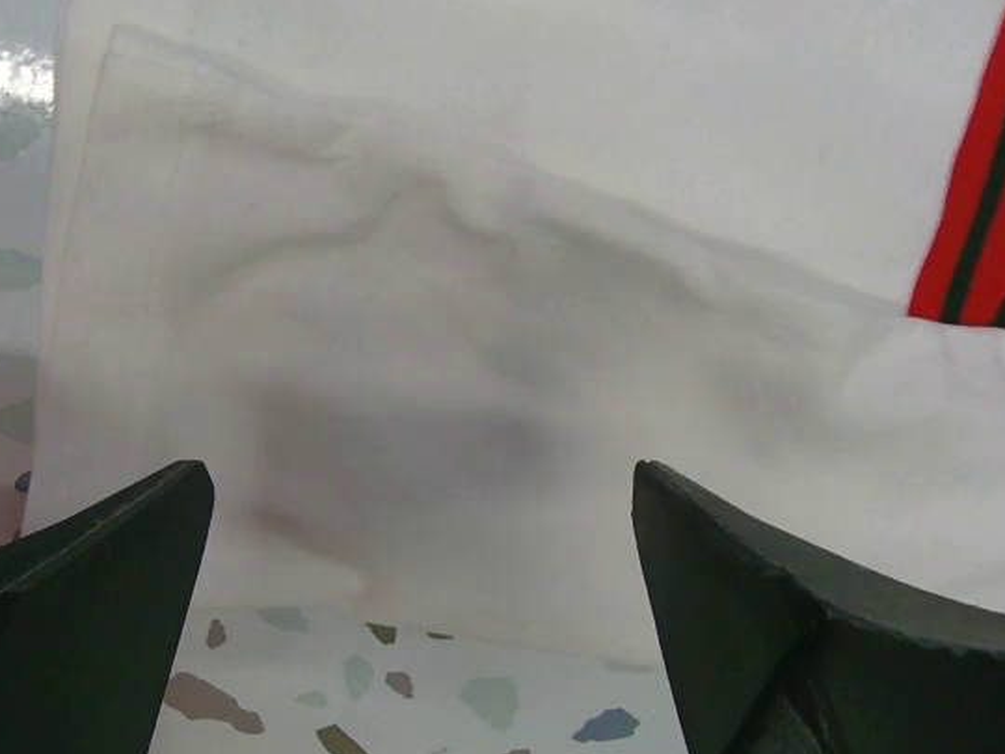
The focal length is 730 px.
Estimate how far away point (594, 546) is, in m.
0.20
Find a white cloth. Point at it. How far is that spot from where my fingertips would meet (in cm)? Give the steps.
Where the fingertips would meet: pixel (418, 478), depth ≈ 14.8 cm
White cloth: pixel (419, 343), depth ≈ 18.2 cm
Forward = object depth - fingertip depth = 18.2 - 14.8 = 3.4 cm
Right of the fingertips ≈ -0.2 cm
Down from the fingertips ≈ -2.8 cm
Straight-line distance = √(forward² + right² + down²) = √(3.4² + (-0.2)² + (-2.8)²) = 4.4 cm
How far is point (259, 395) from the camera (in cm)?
18.0
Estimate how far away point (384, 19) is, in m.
0.17
